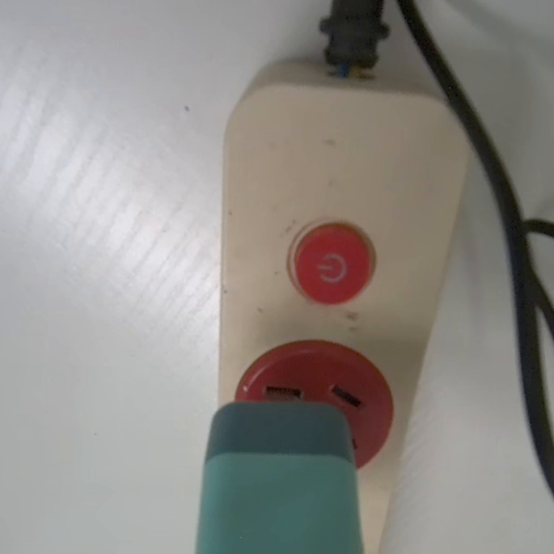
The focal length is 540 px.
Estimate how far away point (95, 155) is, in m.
0.13
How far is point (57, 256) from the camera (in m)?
0.14
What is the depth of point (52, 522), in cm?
19.6
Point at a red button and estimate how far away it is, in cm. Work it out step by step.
Location: (329, 266)
Endpoints: (295, 282), (370, 244)
Size in the image = sqrt((370 - 295)^2 + (282 - 244)^2) = 84 px
True size: about 1.6 cm
Distance from the camera = focal length * true size / size in the image = 540 * 1.6 / 84 = 10.3 cm
